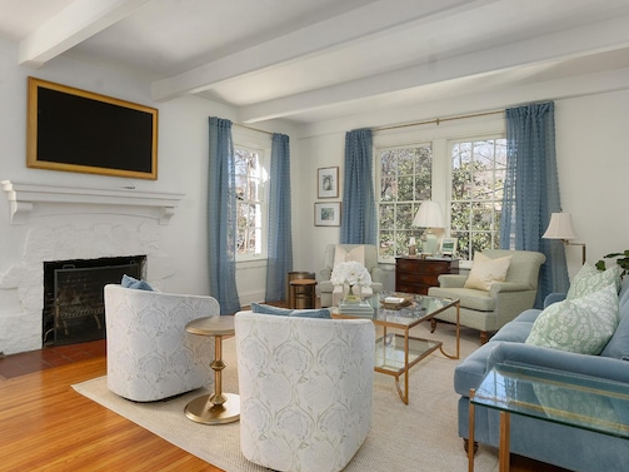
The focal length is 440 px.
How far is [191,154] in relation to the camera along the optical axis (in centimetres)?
536

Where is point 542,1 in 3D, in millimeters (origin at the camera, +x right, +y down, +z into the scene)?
(1582, -1631, 3229)

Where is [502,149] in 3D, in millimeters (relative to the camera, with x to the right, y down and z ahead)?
(2230, -1027, 5457)

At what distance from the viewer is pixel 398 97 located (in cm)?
548

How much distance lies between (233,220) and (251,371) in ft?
12.9

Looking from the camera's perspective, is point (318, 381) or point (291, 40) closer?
point (318, 381)

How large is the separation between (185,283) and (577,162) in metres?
4.59

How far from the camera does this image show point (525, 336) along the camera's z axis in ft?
9.70

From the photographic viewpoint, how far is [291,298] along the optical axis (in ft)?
18.9

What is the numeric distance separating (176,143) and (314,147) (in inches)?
93.9

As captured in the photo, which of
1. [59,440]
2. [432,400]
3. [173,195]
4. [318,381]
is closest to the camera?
[318,381]

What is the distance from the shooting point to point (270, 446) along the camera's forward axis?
6.61 feet

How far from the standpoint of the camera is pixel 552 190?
16.4 ft

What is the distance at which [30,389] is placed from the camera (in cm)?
298

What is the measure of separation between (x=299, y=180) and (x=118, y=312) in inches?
183

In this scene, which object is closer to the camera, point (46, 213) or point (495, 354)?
point (495, 354)

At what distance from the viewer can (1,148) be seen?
3694 mm

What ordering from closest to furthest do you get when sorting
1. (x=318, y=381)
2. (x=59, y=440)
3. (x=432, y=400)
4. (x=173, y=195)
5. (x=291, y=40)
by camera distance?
(x=318, y=381), (x=59, y=440), (x=432, y=400), (x=291, y=40), (x=173, y=195)

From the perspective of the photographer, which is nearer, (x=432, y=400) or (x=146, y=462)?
(x=146, y=462)

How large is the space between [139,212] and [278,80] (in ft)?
6.85

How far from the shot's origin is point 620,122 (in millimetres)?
4686

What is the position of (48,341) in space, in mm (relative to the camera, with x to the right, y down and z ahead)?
(-2531, 998, 4049)

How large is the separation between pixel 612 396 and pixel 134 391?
2.51 metres
